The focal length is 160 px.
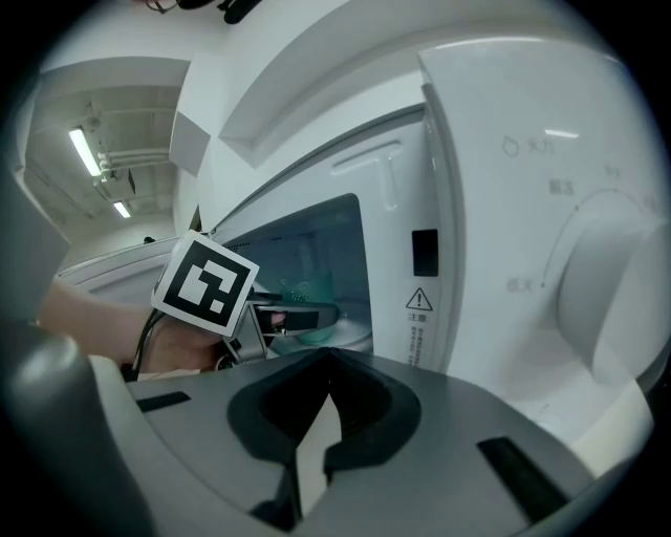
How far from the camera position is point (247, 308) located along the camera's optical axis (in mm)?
130

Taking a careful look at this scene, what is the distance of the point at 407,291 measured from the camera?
0.248 feet

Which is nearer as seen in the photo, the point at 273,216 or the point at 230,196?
the point at 273,216

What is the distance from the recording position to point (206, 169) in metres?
0.508

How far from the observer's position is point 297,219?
13.0 cm

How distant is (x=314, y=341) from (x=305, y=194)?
0.192m

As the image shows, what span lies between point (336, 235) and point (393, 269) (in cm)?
34.6

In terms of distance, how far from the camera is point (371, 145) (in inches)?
2.61

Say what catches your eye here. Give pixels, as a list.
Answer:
- round knob (609, 284)
- cup (314, 288)

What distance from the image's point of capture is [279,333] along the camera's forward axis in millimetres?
152

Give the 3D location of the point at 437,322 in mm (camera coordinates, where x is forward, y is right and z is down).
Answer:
(68, 50, 27)

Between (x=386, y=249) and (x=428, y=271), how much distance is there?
0.023 m

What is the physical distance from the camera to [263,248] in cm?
32.9

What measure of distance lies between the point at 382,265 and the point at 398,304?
0.023 metres

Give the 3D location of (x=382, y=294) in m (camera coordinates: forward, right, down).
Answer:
(0.086, 0.026, 0.014)

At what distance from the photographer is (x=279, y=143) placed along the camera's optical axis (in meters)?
0.471

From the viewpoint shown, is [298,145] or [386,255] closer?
[386,255]

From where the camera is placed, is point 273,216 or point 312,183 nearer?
point 312,183
